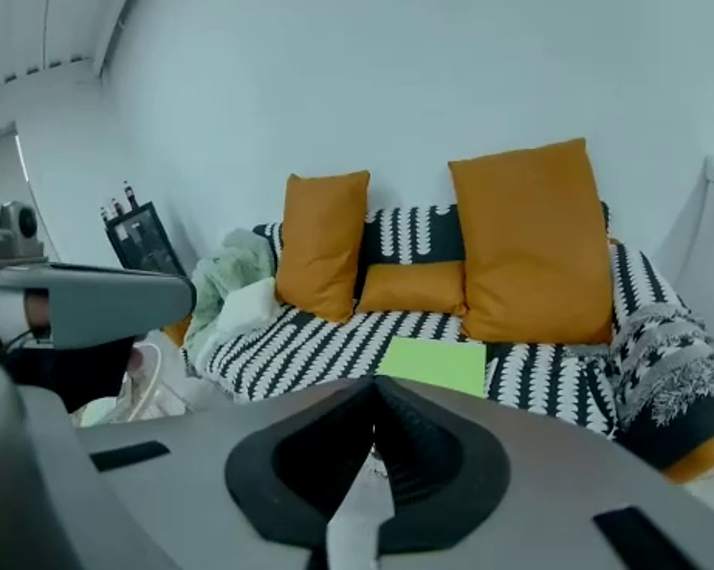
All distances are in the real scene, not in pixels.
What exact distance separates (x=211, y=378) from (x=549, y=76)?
1.47m

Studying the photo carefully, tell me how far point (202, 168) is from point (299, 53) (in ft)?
3.36

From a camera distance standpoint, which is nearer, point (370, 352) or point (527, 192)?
point (527, 192)

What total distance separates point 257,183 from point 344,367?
1008 mm

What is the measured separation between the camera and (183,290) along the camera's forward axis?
139mm

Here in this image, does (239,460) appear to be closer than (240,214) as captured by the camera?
Yes

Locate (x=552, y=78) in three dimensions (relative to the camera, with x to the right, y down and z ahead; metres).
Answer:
(0.509, -0.541, 0.353)

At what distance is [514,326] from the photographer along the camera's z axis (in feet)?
1.59

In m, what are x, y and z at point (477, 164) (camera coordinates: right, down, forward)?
(0.328, -0.326, 0.539)

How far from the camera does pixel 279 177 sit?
101.3 cm

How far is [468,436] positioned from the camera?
0.191 ft

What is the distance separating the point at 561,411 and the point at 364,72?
3.463 feet

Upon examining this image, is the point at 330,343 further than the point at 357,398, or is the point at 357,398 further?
the point at 330,343

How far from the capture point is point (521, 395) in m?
0.41

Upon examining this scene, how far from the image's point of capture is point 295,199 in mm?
809

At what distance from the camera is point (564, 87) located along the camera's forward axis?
34.9 cm

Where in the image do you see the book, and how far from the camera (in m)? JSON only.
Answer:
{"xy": [434, 364], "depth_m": 0.529}

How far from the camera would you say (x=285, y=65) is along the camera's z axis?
68.1 cm
